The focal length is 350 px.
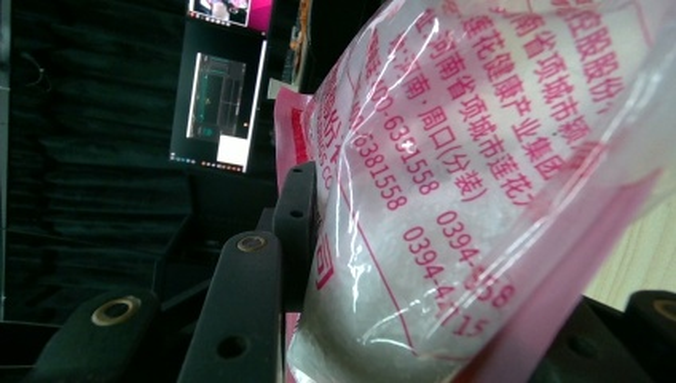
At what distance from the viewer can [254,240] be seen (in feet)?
0.28

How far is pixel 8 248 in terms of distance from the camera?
2180mm

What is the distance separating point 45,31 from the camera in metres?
1.90

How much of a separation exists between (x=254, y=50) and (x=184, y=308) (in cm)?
175.1

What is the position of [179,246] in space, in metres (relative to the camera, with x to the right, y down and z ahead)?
(-0.782, 0.268, 1.699)

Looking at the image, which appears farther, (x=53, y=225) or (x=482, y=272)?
(x=53, y=225)

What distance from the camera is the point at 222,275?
7.2cm

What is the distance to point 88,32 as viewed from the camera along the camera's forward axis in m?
1.92

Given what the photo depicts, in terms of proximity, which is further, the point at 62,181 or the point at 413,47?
the point at 62,181

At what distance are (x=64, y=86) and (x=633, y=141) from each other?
8.464 ft

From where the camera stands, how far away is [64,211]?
2.12 metres

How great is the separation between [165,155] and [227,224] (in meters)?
0.58

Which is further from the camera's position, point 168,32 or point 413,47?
point 168,32

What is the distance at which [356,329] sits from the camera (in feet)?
0.24

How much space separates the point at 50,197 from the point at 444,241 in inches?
106.53

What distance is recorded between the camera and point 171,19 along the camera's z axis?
1.90 m

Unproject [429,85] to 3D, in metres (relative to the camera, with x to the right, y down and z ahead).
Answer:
(0.020, -0.023, 0.074)
